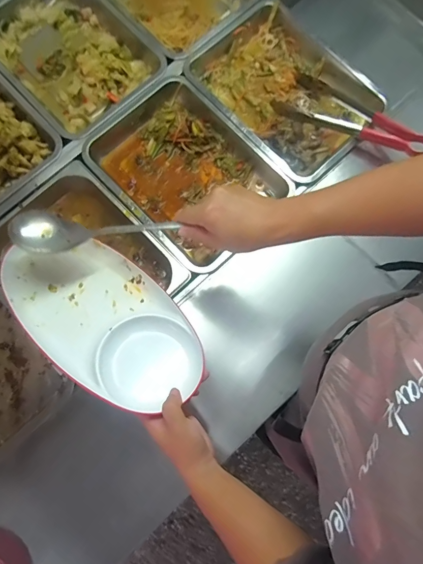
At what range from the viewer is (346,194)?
1.350ft

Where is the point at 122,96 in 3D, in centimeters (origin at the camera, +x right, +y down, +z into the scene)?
(-18.5, -37.4, 77.6)

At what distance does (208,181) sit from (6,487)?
0.664 m

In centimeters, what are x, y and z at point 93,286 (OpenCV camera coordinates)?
(-17.9, 0.9, 53.5)

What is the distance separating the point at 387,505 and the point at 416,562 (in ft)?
0.133

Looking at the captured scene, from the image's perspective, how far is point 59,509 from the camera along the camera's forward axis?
56.0 centimetres

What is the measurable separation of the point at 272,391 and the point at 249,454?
39.5 cm

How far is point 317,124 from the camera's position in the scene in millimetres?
756

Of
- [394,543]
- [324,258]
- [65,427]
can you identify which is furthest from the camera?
[324,258]

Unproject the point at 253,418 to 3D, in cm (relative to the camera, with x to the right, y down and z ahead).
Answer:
(12.7, 42.1, 106.3)

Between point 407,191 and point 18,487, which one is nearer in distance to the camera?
point 407,191

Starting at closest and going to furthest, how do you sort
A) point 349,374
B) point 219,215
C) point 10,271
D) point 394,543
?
1. point 394,543
2. point 349,374
3. point 219,215
4. point 10,271

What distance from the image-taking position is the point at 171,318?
1.647ft

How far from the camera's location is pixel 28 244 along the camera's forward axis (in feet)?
1.540

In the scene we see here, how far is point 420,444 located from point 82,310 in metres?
0.429

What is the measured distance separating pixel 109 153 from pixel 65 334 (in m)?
0.418

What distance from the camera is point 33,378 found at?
615mm

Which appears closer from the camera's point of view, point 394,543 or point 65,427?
point 394,543

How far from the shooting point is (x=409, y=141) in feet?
2.298

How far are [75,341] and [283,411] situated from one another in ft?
1.193

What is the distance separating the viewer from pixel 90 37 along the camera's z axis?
2.626ft

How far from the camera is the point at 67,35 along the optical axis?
0.824 meters

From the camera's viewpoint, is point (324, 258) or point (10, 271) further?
point (324, 258)
